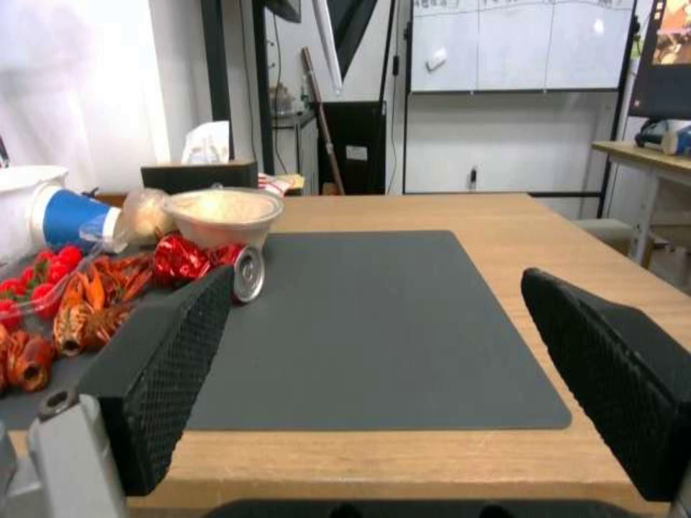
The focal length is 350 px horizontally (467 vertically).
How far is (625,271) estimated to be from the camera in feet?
1.65

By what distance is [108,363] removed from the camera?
0.234ft

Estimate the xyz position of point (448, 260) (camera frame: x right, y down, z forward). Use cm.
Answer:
(15.8, -0.3, 53.4)

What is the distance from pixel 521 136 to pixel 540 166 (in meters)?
0.27

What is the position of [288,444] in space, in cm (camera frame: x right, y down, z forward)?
(-4.2, 10.1, 26.0)

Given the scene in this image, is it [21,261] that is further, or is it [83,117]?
[83,117]

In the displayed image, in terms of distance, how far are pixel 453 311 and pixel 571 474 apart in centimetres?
19.3

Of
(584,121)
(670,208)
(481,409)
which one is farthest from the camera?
(584,121)

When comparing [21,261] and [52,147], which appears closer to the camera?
[21,261]

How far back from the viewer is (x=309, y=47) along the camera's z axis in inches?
105.91

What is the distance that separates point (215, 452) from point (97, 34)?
0.85 meters

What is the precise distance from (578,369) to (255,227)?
1.322 ft

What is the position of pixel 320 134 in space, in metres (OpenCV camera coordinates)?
(-0.201, -0.785, 2.844)

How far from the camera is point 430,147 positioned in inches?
115.11

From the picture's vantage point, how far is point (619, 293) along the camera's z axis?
0.45m

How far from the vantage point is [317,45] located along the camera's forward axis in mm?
2678

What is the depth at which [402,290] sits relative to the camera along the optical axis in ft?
1.50

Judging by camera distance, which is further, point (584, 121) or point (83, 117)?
point (584, 121)

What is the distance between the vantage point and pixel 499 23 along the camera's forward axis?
235.4 centimetres

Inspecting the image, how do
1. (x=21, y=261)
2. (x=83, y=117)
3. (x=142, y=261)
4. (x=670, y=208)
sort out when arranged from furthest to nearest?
1. (x=670, y=208)
2. (x=83, y=117)
3. (x=21, y=261)
4. (x=142, y=261)

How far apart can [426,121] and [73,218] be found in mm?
2694

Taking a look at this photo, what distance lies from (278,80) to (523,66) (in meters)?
1.75

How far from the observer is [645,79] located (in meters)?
1.09
